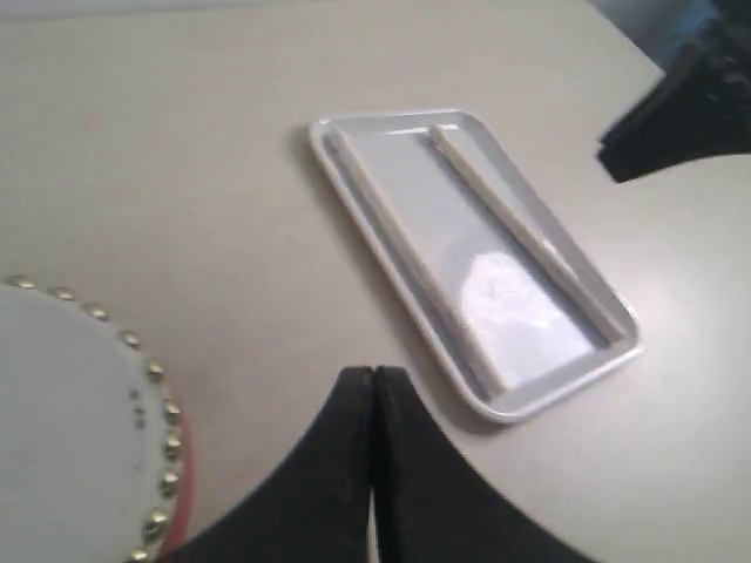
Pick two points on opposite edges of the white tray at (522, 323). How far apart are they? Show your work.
Real size ≈ 27.0 cm
Edge pixels: (397, 113), (570, 393)
Apparent size = sqrt((570 - 397)^2 + (393 - 113)^2) = 329 px
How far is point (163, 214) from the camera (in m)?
0.364
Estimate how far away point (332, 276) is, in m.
0.388
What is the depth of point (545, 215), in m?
0.515
